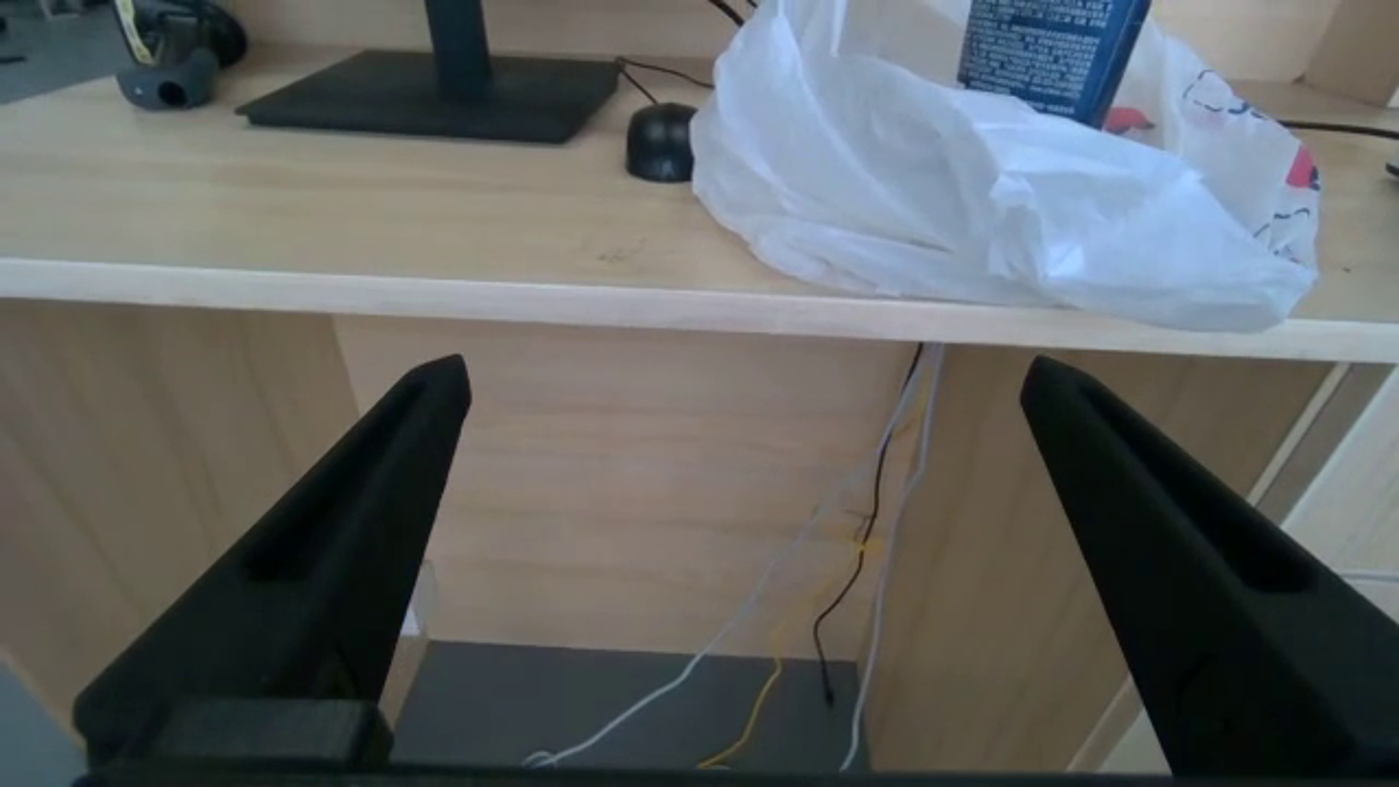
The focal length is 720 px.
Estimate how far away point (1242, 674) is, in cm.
7.7
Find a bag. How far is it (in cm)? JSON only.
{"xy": [901, 186], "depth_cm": 26.6}
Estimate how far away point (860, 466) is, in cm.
88.0
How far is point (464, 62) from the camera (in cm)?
50.5
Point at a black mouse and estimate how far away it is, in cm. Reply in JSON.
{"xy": [659, 134], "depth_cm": 40.1}
